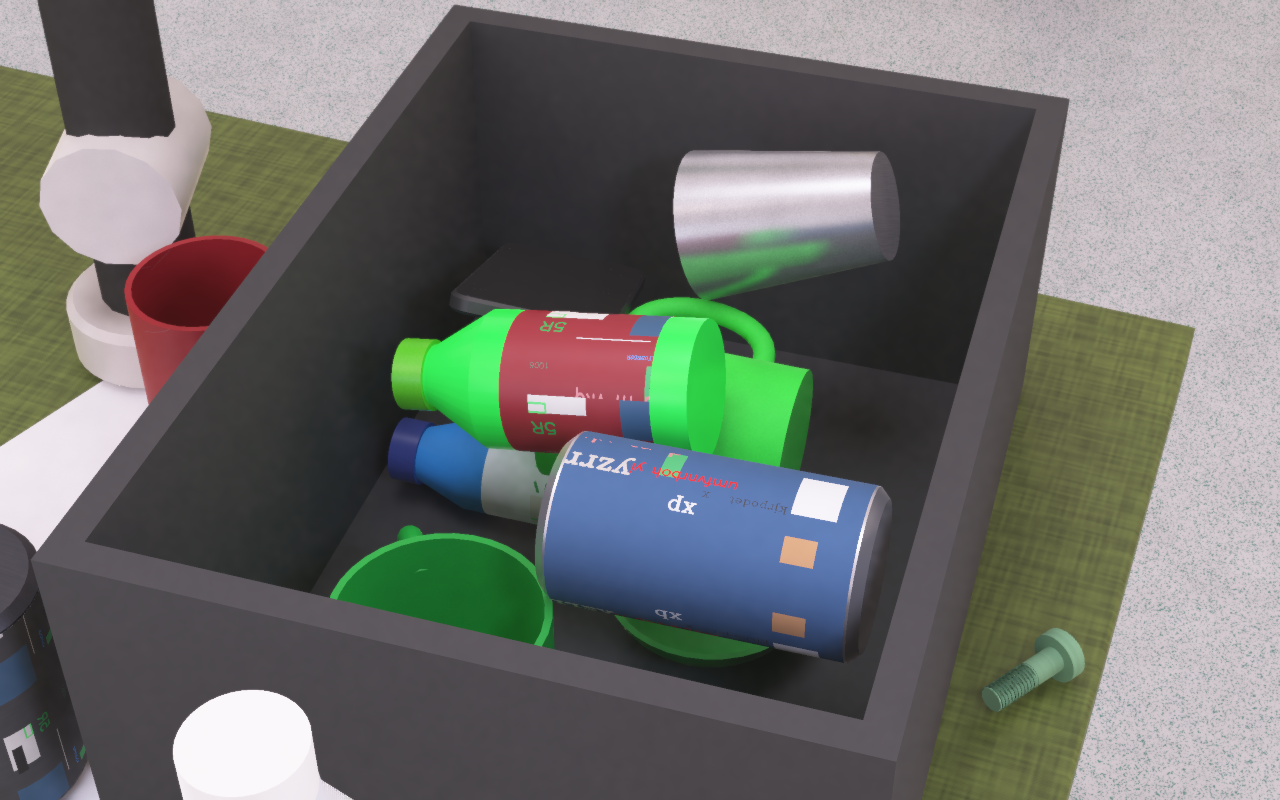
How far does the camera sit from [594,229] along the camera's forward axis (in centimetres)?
100.5

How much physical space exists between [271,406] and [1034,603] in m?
0.352

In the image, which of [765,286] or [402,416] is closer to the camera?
[765,286]

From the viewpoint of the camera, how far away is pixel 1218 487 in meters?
1.864

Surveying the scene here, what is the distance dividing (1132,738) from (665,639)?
887 mm

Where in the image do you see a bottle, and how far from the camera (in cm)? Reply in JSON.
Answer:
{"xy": [570, 379], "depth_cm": 77.2}

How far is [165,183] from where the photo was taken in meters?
0.923

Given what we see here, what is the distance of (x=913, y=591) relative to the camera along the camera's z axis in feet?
2.155

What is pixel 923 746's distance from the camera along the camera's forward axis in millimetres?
737

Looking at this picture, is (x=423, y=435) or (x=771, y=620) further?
(x=423, y=435)

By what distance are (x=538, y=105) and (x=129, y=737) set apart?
1.280 ft

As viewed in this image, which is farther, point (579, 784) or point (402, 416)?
point (402, 416)

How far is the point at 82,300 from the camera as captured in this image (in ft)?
3.283

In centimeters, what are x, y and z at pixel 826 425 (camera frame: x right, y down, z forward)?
(9.3, 1.3, 97.4)

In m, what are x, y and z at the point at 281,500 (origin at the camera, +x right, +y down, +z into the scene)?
(-0.153, 0.043, 0.836)

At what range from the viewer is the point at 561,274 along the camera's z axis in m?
0.922

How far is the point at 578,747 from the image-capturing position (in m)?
0.644

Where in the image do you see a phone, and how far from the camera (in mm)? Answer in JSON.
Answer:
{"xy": [547, 283], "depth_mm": 894}

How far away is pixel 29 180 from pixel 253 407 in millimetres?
431
